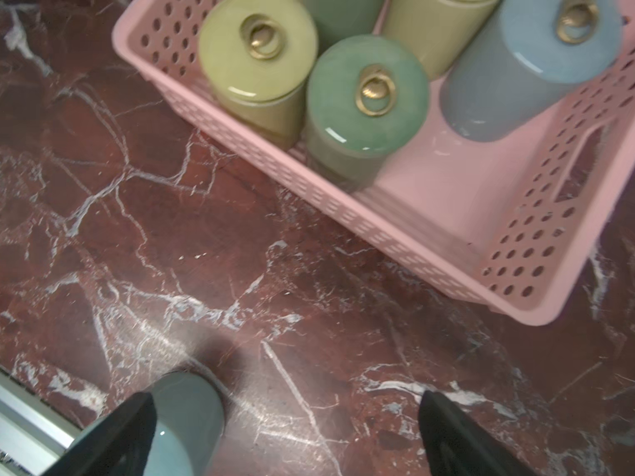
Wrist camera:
Prompt: Would the left-right distance between the blue-grey canister at <544, 44> and the olive-green tea canister at <433, 26> start shrinking if the blue-grey canister at <544, 44> rolled toward the right of the picture?
Response: No.

Prompt: Suppose the green canister at <258, 38> leans over sideways onto the blue-grey canister at <544, 44>. Which side of the green canister at <258, 38> should be propped, left or right, camera's view?
Response: Right.

Prompt: Imagine arms parked at each side of the frame. Which arm, left or right, would need to stretch less to reach the olive-green tea canister at <433, 26>?
Response: Right.

